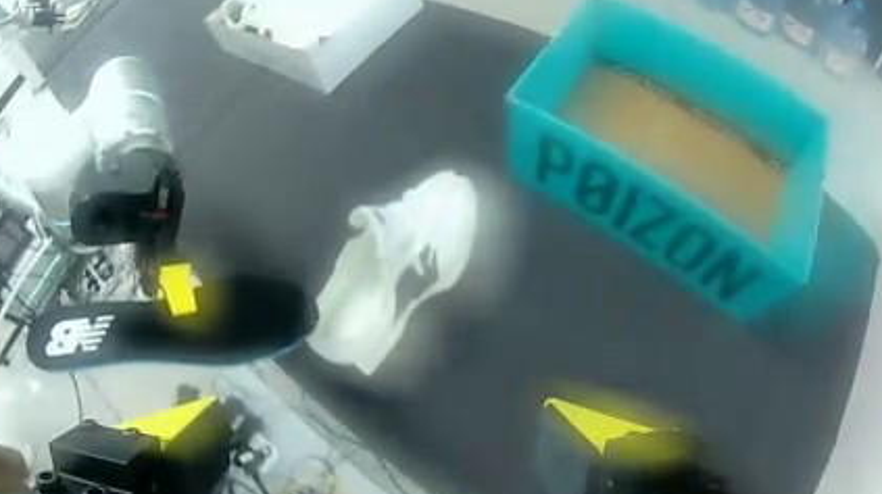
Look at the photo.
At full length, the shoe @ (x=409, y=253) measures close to 25.7cm.
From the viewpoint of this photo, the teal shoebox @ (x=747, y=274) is 36.6cm away.
